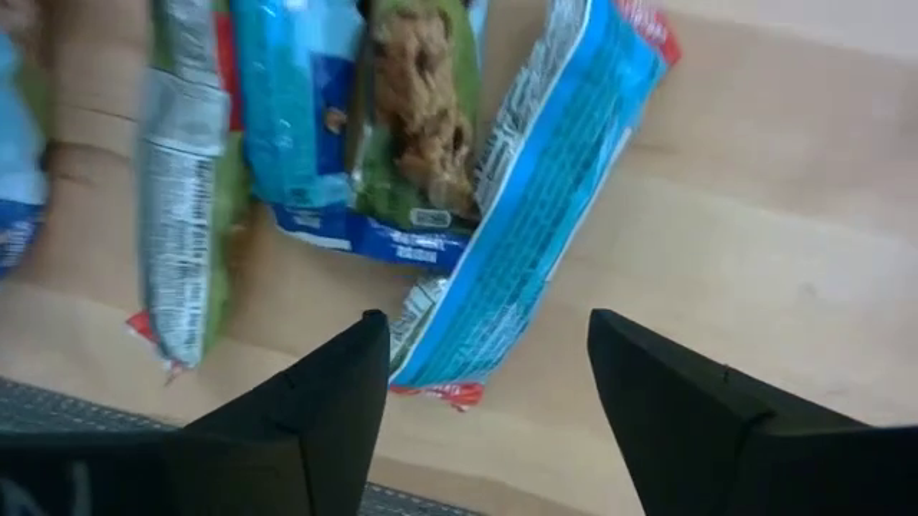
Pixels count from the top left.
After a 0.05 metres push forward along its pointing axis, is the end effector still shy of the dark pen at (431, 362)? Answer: can't see any dark pen
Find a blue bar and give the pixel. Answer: (525, 215)
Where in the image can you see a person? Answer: can't see any person
